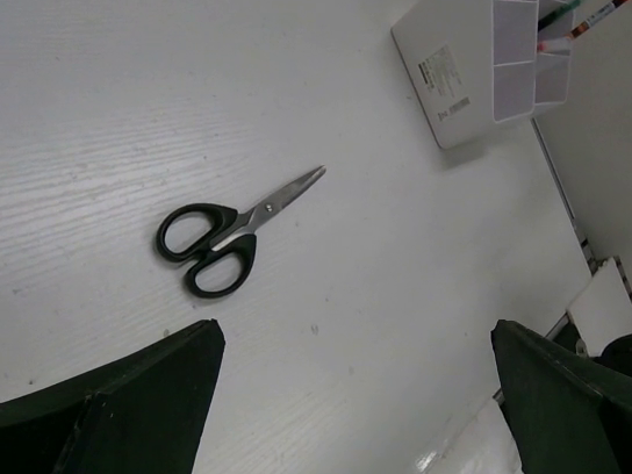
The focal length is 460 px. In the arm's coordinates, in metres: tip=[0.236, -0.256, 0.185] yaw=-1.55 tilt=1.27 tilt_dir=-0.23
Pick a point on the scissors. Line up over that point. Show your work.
Scissors: at (210, 249)
Going straight down, the gripper lands at: (187, 369)
Offset right in the picture ≈ 0.005 m
Offset up in the picture ≈ 0.079 m
Picture right, in the arm's axes = (cos(yaw), sin(yaw)) = (cos(-1.55), sin(-1.55)) = (0.021, -1.000)
Picture up, in the arm's axes = (-sin(yaw), cos(yaw)) = (1.000, 0.021)
Move = offset right × picture right + offset up × picture up = 0.005 × (0.021, -1.000) + 0.079 × (1.000, 0.021) = (0.079, -0.003) m
New position = tip + move = (0.236, -0.256) + (0.079, -0.003) = (0.315, -0.259) m
Distance to move = √(0.079² + (-0.003)²) = 0.079 m
Lined up before moving (within 0.02 m)? 0.079 ≥ 0.02, so no
